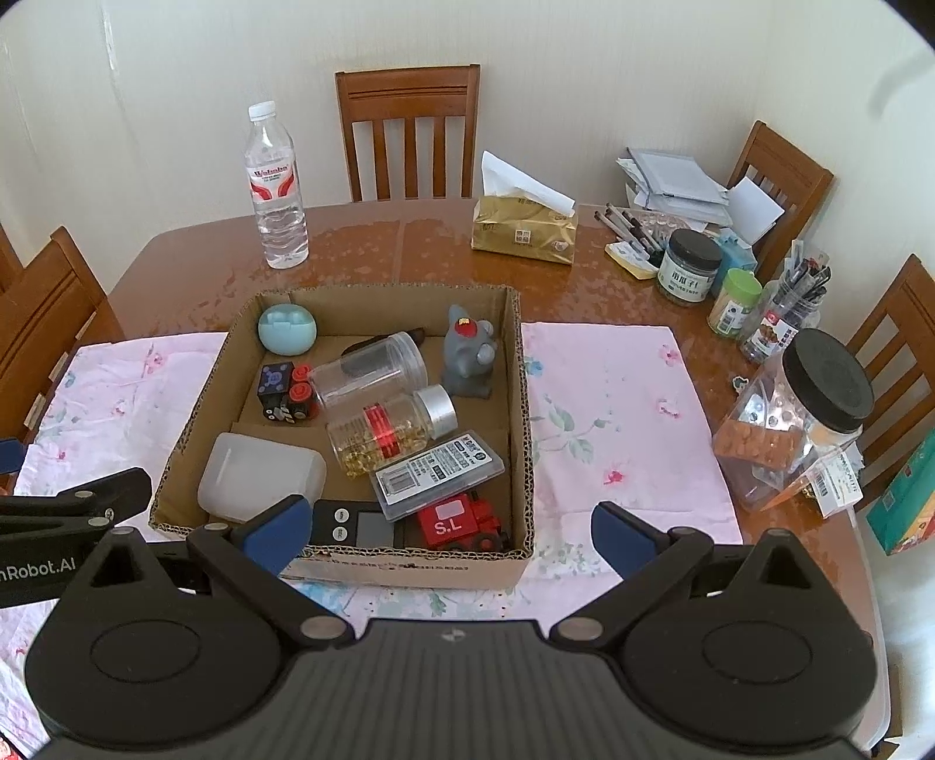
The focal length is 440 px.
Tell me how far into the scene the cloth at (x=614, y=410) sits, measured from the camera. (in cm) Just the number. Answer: 38.6
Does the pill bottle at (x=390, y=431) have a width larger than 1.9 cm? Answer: Yep
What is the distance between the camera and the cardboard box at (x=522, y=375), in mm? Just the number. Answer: 314
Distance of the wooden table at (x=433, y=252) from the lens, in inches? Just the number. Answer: 21.3
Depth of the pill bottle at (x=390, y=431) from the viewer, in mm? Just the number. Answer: 299
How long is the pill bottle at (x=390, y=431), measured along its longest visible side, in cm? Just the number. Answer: 9.1
